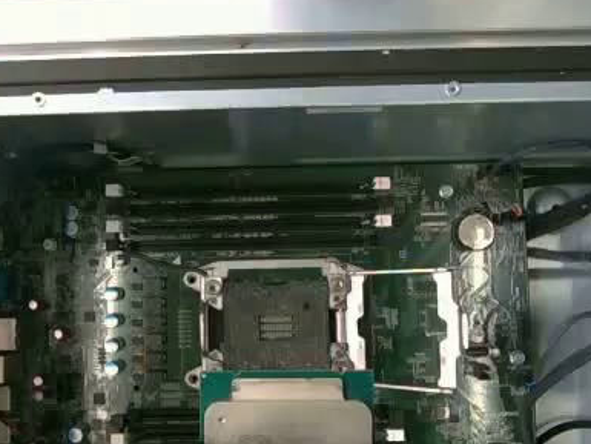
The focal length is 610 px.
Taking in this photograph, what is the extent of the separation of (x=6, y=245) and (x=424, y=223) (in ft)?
0.78

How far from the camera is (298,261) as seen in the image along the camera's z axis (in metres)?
0.34

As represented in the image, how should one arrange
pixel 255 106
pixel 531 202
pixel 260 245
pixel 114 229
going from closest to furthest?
pixel 255 106
pixel 114 229
pixel 260 245
pixel 531 202

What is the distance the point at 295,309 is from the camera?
34.1cm

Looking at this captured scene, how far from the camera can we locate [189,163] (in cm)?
34.7

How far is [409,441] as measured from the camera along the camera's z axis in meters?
0.34

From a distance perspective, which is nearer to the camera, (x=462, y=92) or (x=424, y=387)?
(x=462, y=92)

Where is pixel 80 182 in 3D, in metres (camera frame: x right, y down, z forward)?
(-0.124, -0.023, 0.344)

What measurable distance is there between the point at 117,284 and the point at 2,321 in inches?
2.51

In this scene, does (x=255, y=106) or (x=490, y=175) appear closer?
(x=255, y=106)

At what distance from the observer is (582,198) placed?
0.37 meters

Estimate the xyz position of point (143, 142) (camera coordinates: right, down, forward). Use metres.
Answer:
(-0.077, -0.040, 0.303)

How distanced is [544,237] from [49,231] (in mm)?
290

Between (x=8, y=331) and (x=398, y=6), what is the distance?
0.973 feet

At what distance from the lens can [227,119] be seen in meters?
0.26

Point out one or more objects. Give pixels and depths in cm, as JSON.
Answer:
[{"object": "cpu cover", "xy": [410, 331], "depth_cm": 34.6}]

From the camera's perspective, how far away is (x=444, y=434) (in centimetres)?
34.2

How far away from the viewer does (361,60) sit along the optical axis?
0.673 feet
